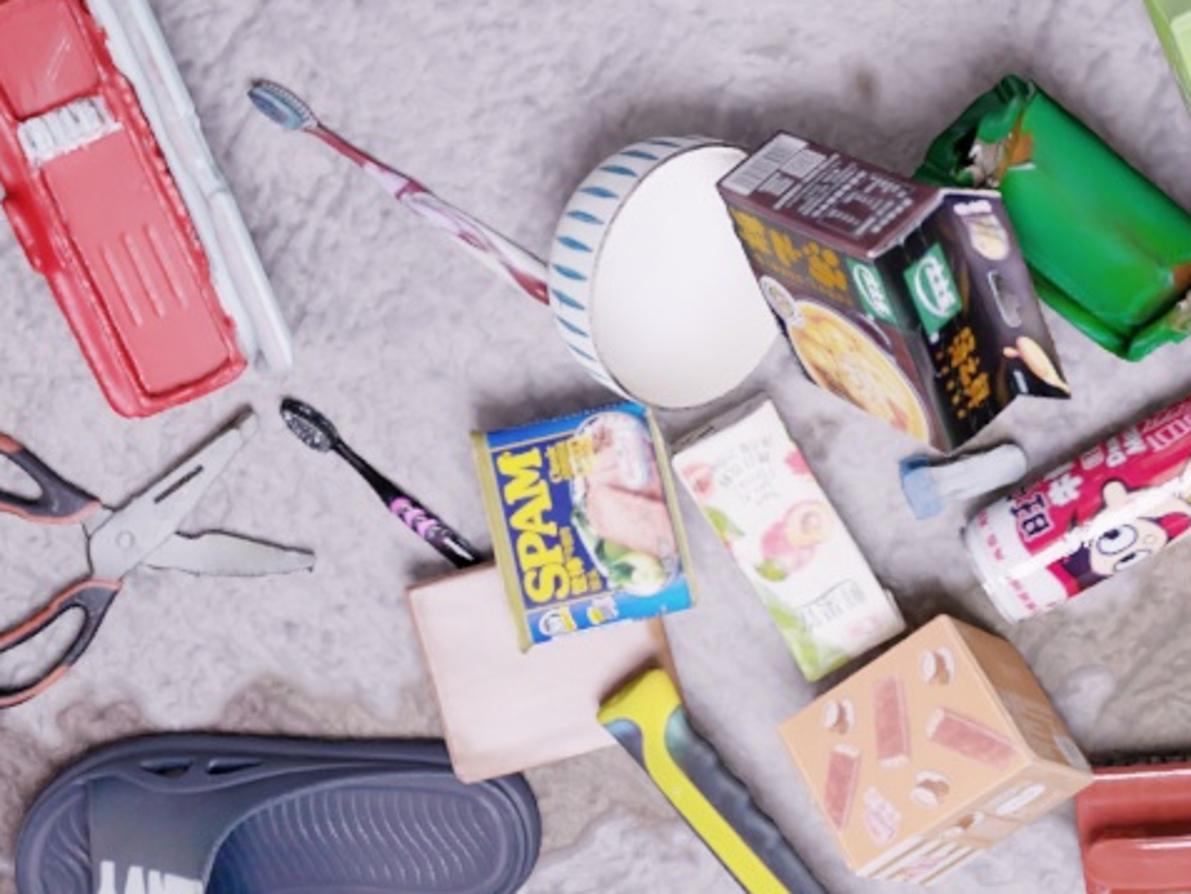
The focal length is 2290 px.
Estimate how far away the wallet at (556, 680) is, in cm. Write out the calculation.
Edge pixels: (432, 687), (663, 624)
Actual size parallel to the image plane: about 11.2 cm
Size in pixels = sqrt((663 - 432)^2 + (687 - 624)^2) = 239 px
Depth = focal length * actual size / size in pixels = 2290 * 11.2 / 239 = 107.3 cm
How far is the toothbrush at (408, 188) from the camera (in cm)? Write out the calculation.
Edge pixels: (250, 83), (549, 288)
Actual size parallel to the image plane: about 16.3 cm
Size in pixels = sqrt((549 - 250)^2 + (288 - 83)^2) = 363 px
Depth = focal length * actual size / size in pixels = 2290 * 16.3 / 363 = 102.8 cm
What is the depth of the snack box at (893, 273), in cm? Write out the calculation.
Edge pixels: (794, 135), (945, 452)
Actual size parallel to the image plane: about 14.4 cm
Size in pixels = sqrt((945 - 794)^2 + (452 - 135)^2) = 351 px
Depth = focal length * actual size / size in pixels = 2290 * 14.4 / 351 = 93.9 cm
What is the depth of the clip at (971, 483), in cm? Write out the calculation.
Edge pixels: (901, 488), (1029, 467)
Actual size parallel to the image plane: about 5.8 cm
Size in pixels = sqrt((1029 - 901)^2 + (488 - 467)^2) = 130 px
Depth = focal length * actual size / size in pixels = 2290 * 5.8 / 130 = 102.2 cm
